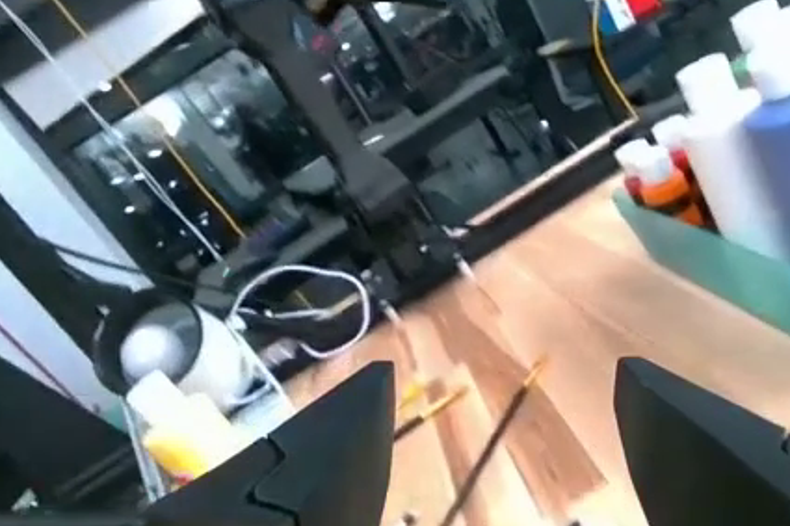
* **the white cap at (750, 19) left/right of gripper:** right
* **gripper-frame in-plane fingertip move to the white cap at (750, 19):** 6.4 in to the right / 2.9 in up
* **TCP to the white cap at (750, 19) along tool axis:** 11.5 in
